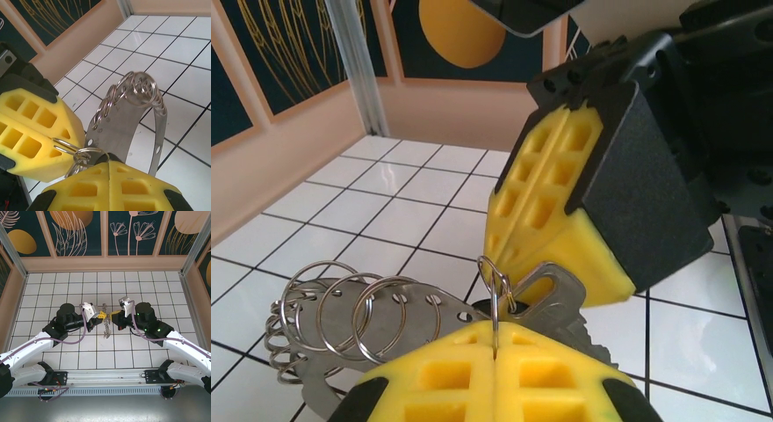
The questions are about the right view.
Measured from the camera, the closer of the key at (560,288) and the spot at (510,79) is the key at (560,288).
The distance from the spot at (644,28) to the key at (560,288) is 10 cm.
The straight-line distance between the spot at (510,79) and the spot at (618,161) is 64 cm.
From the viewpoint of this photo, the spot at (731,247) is 45 cm away.
